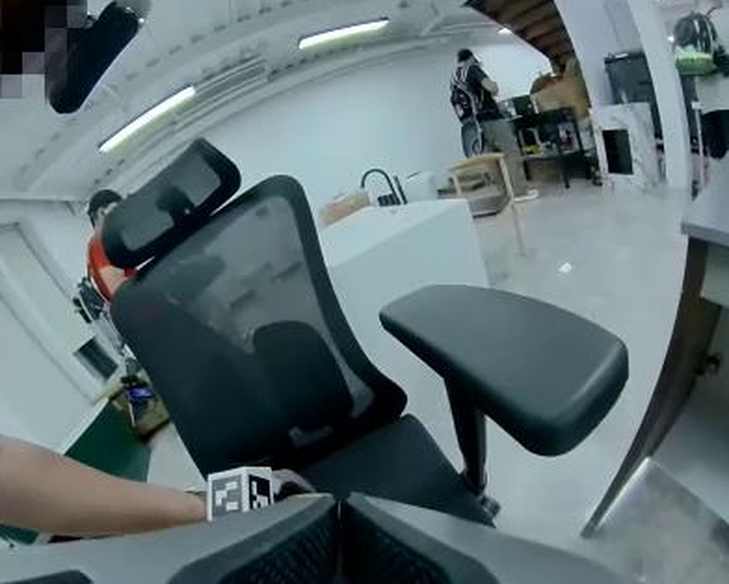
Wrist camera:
Tell me if the point at column 378, row 451 is nearer to the camera than 10 in. Yes or no? Answer: no
The point at column 579, row 538 and the point at column 408, row 372: which one is nearer to the camera? Answer: point at column 579, row 538
Checking: how far is the point at column 276, row 426 from my camera right now in inches? Number only. Answer: 20.3
How far away does the point at column 186, row 151 sit from the point where this was shot in inches? Number only. Answer: 21.7
Compare the point at column 95, row 387 with the point at column 231, row 131: which one is closer to the camera? Answer: point at column 95, row 387
Determine the distance from the point at column 231, row 131 to the point at column 408, row 372. Use inches. Number only. Answer: 166.4
What is the Euclidean distance between the point at column 186, row 151 and the point at column 276, row 426 in inches? Number only. Answer: 24.8
